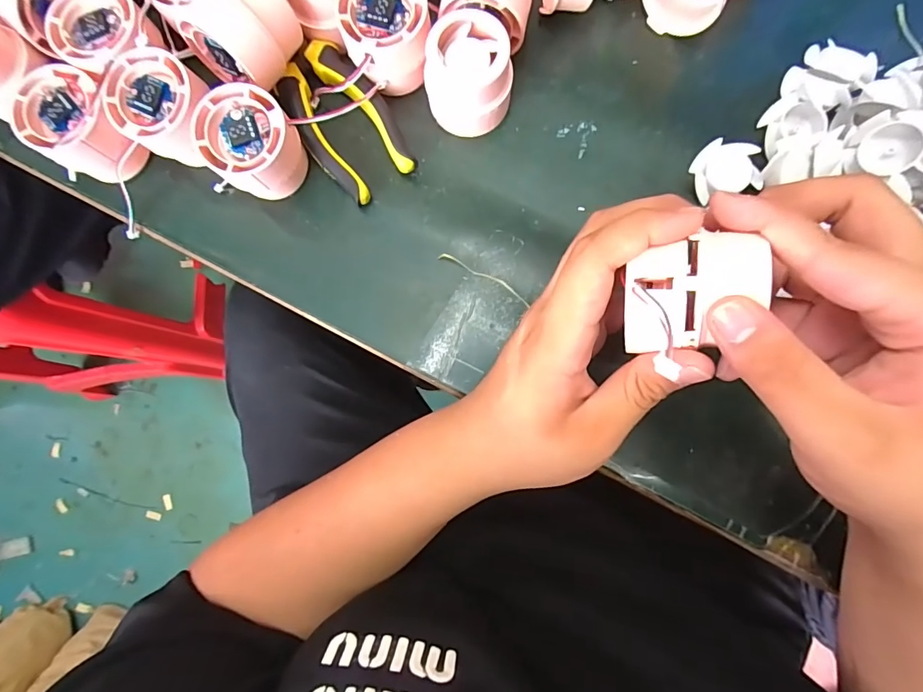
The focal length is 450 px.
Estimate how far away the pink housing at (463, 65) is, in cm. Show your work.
Opposite edges: (468, 8), (468, 138)
True span ≈ 8.0 cm
Span in pixels = 138 - 8 = 130 px
Depth = focal length × true span / span in pixels = 450 × 8.0 / 130 = 27.7 cm
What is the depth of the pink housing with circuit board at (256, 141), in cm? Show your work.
Opposite edges: (211, 90), (288, 197)
True span ≈ 8.2 cm
Span in pixels = √((288 - 211)² + (197 - 90)²) = 132 px
Depth = focal length × true span / span in pixels = 450 × 8.2 / 132 = 28.0 cm
